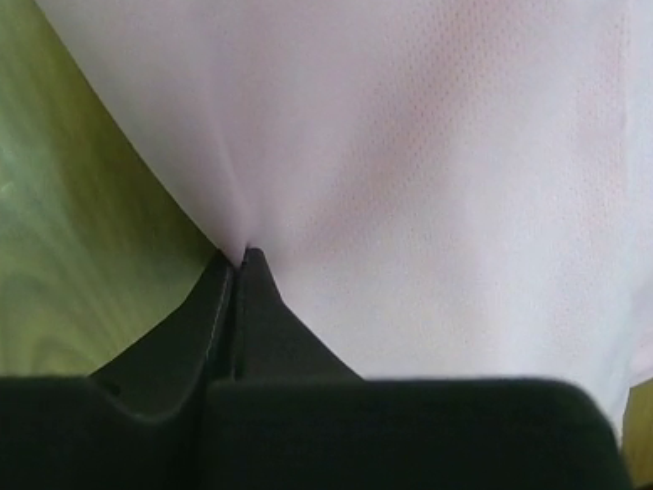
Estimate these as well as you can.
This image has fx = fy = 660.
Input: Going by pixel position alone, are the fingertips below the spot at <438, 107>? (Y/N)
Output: Y
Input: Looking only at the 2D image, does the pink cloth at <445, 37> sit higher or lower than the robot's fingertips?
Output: higher
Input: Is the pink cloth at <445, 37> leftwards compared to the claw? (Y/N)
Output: N
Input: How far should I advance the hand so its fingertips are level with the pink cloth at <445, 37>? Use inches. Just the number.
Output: 1.0
